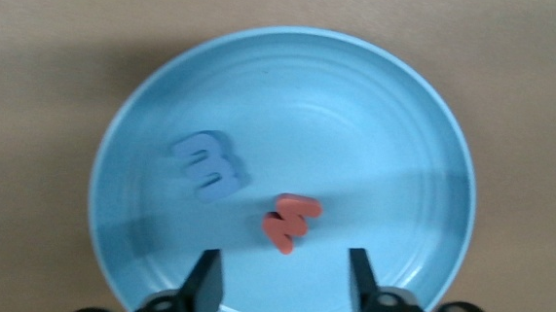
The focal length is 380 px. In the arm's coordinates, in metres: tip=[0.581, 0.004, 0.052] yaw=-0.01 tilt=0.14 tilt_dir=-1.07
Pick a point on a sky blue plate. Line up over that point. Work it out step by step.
Sky blue plate: at (315, 114)
Spot straight below the gripper: (283, 215)
Gap right in the picture: about 0.017 m
Gap up in the picture: about 0.056 m
Picture right, in the arm's axes = (cos(yaw), sin(yaw)) = (cos(-0.01), sin(-0.01)) = (1.000, -0.010)
Picture up, in the arm's axes = (-sin(yaw), cos(yaw)) = (0.010, 1.000)
Move = gap right * picture right + gap up * picture up = 0.017 * (1.000, -0.010) + 0.056 * (0.010, 1.000) = (0.018, 0.056) m
Target = tip + move = (0.581, 0.004) + (0.018, 0.056) = (0.599, 0.060) m
Length of the move = sqrt(0.018^2 + 0.056^2) = 0.059 m
Lined up already (within 0.02 m)? 0.059 >= 0.02, so no
